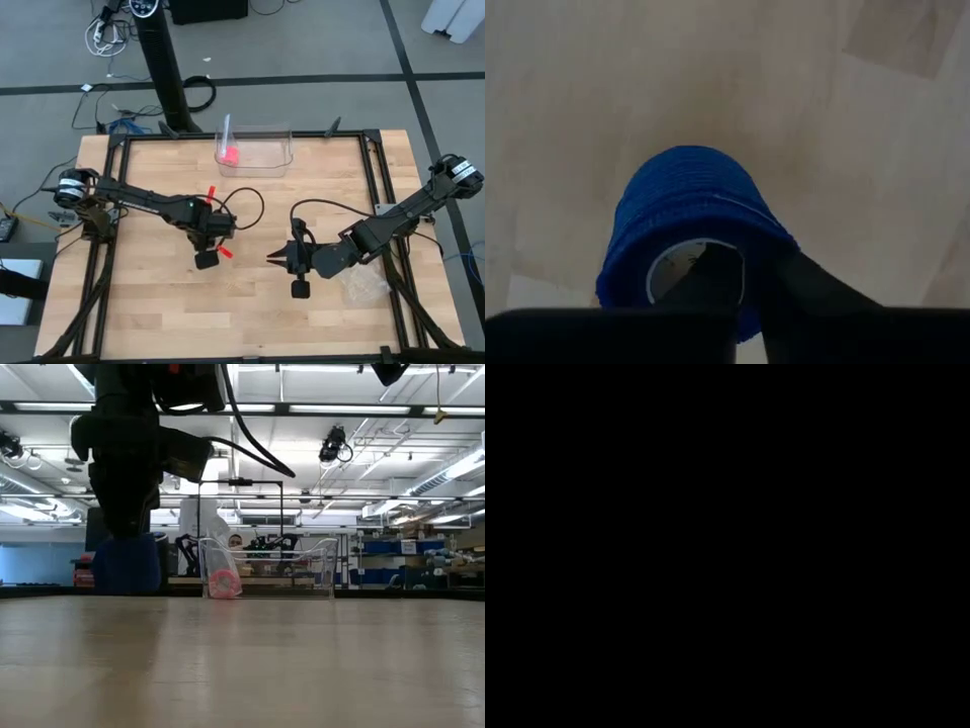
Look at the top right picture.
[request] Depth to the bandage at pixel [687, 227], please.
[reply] 82 millimetres.
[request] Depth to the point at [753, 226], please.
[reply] 83 millimetres.
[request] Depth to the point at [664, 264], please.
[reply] 86 millimetres.
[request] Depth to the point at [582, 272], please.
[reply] 163 millimetres.
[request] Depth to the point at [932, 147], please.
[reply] 159 millimetres.
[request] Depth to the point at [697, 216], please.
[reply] 81 millimetres.
